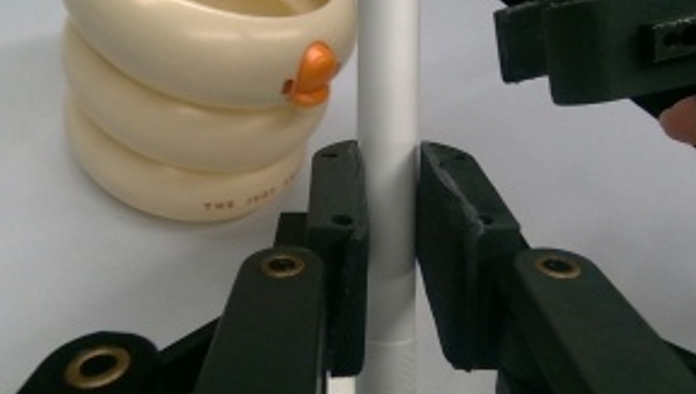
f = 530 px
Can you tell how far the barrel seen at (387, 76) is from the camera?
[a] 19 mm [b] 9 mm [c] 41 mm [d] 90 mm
[d]
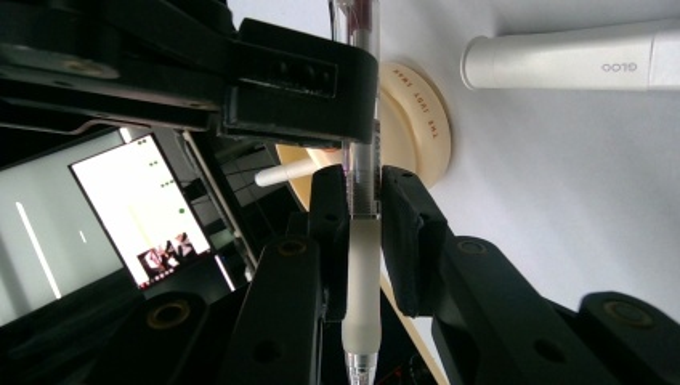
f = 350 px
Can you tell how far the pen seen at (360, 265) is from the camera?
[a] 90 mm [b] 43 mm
[a]
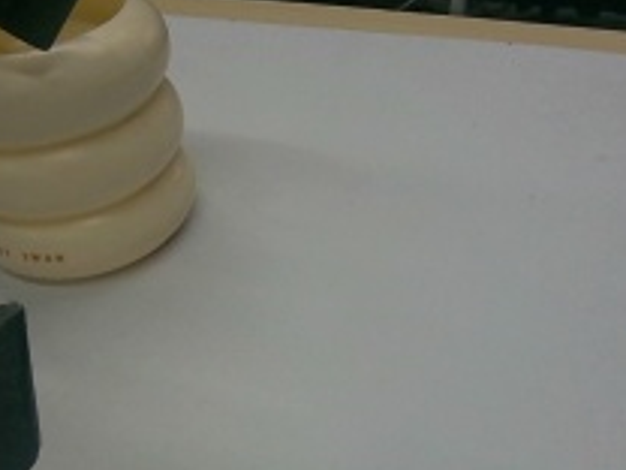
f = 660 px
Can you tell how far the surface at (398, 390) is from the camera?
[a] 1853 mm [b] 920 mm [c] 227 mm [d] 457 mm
[c]
